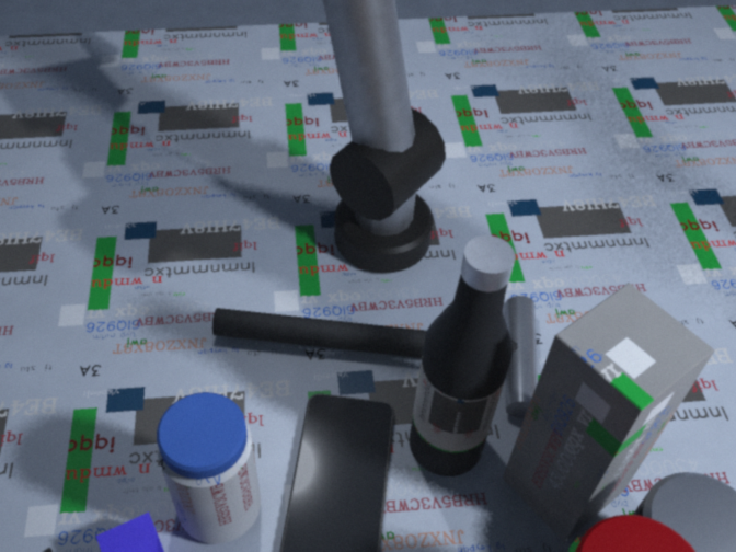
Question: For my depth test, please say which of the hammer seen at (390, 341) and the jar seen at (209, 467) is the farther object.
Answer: the hammer

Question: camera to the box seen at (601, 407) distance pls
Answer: 48.6 cm

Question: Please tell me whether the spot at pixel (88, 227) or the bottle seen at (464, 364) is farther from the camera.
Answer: the spot at pixel (88, 227)

